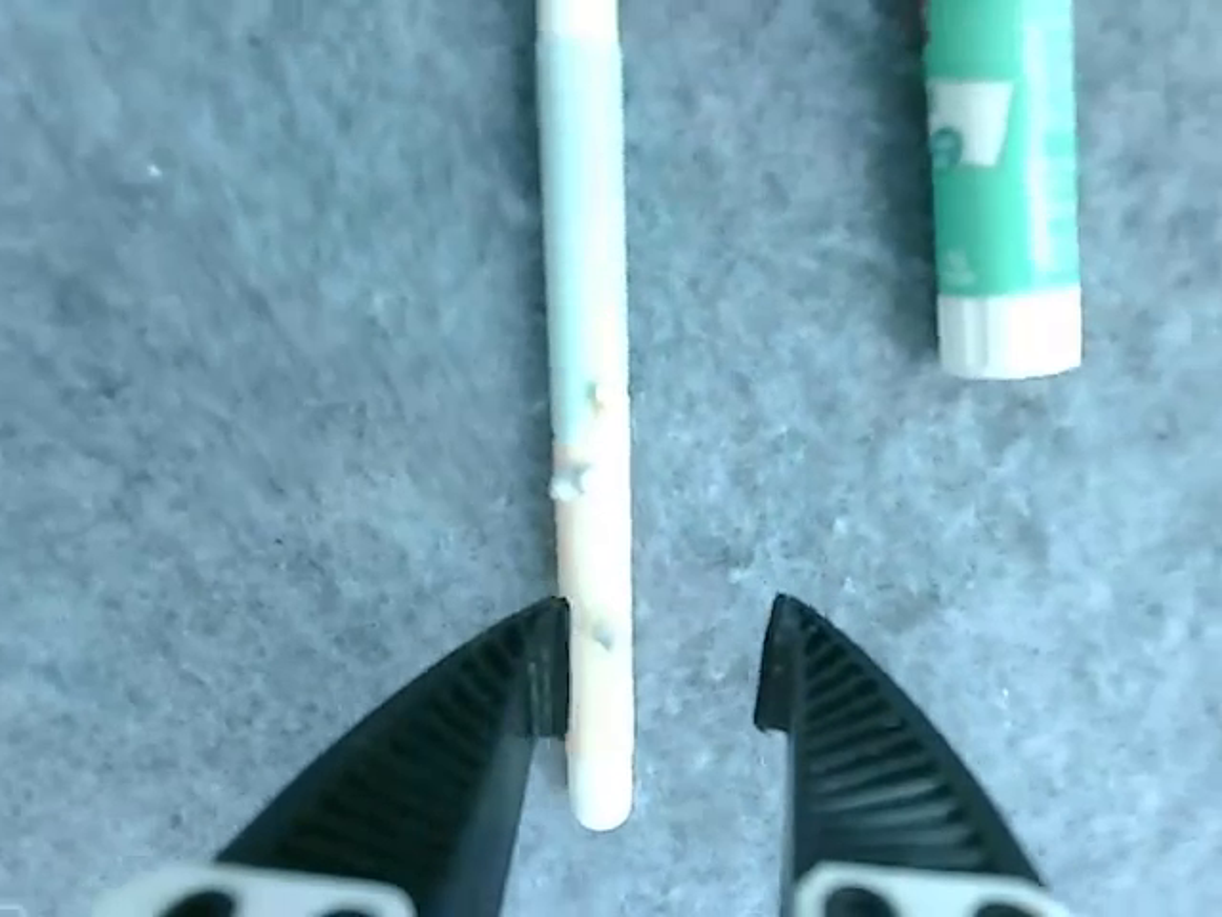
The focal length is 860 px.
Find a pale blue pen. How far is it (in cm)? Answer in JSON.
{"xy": [587, 381], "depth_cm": 13.5}
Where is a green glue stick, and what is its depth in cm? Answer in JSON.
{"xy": [997, 172], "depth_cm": 12.1}
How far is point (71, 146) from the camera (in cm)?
12.9
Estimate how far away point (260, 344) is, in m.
0.14
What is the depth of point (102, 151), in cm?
13.0
